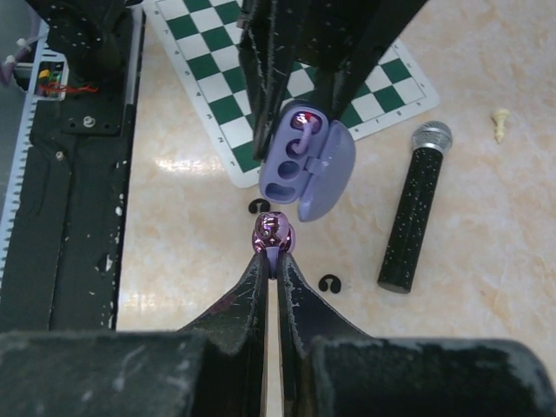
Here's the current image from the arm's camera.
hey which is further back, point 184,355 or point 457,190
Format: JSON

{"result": "point 457,190"}

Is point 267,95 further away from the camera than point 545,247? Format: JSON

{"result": false}

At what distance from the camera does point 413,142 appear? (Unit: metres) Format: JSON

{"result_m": 0.496}

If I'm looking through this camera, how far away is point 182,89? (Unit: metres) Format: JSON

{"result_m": 0.506}

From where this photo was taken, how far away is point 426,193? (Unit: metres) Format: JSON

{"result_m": 0.459}

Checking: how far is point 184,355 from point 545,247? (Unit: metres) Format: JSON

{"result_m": 0.593}

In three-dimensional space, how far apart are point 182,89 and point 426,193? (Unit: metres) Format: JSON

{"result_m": 0.344}

